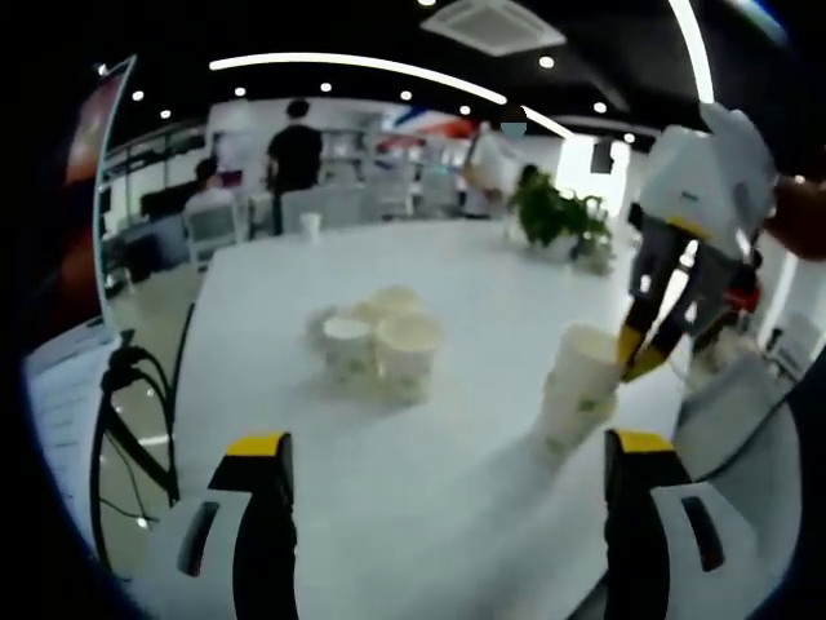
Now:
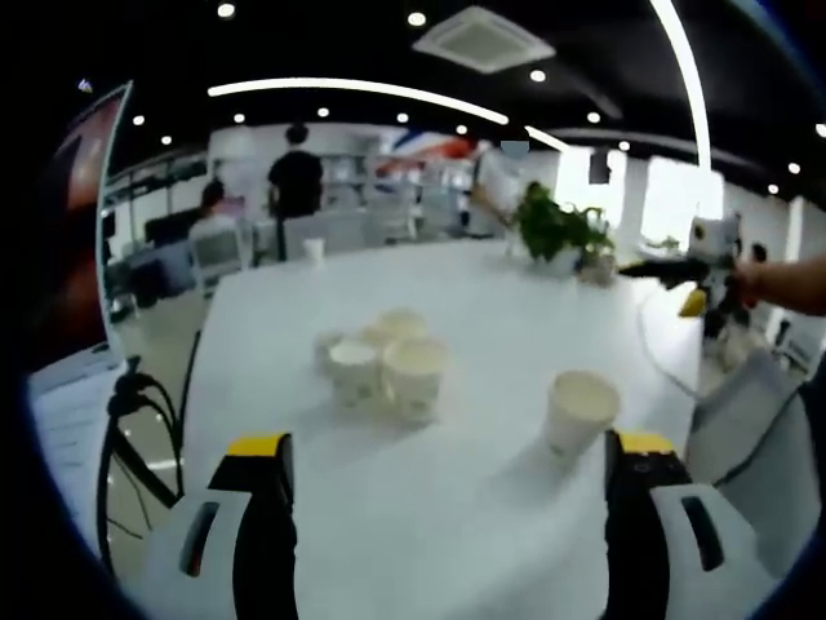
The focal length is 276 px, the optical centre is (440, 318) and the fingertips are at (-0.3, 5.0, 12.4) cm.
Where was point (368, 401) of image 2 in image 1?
[360, 376]
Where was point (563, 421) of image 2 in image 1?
[559, 414]
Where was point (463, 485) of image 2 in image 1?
[455, 467]
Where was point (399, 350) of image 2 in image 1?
[393, 327]
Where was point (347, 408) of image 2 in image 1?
[339, 384]
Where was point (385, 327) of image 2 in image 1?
[379, 303]
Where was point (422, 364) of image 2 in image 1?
[415, 341]
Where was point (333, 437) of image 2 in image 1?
[325, 412]
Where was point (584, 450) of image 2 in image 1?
[579, 444]
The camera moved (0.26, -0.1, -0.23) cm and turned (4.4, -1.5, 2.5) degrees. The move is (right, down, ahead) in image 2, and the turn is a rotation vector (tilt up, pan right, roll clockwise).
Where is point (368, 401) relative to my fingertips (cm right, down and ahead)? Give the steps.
Match in image 1: (360, 376)
Lens distortion: small
With the camera's turn undone = (360, 376) rotated by (-4.4, 1.5, -2.5) degrees = (369, 401)
Disparity in x = 369 - 368 = 1 px, too small to triangulate
Depth: about 28.8 cm
Right of the camera: about -7.9 cm
Down from the camera: about 9.2 cm
Offset = (right, down, depth) - fingertips = (-7.9, 9.2, 28.8) - (-0.3, 5.0, 12.4) = (-7.6, 4.2, 16.4) cm
Would closing now pinch that exact spot? no
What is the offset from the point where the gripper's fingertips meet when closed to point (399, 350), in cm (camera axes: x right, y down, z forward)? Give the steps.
Match in image 1: (393, 327)
Lens distortion: small
With the camera's turn undone = (393, 327) rotated by (-4.4, 1.5, -2.5) degrees = (401, 350)
Disparity in x = 401 - 399 = 2 px, too small to triangulate
Depth: about 29.5 cm
Right of the camera = (x - centre x) * depth / focal length = (399 - 440) * 29.5 / 276 = -4.4 cm
Down from the camera = (y - centre y) * depth / focal length = (350 - 318) * 29.5 / 276 = 3.4 cm
Offset = (right, down, depth) - fingertips = (-4.4, 3.4, 29.5) - (-0.3, 5.0, 12.4) = (-4.1, -1.6, 17.1) cm
Would closing now pinch that exact spot? no
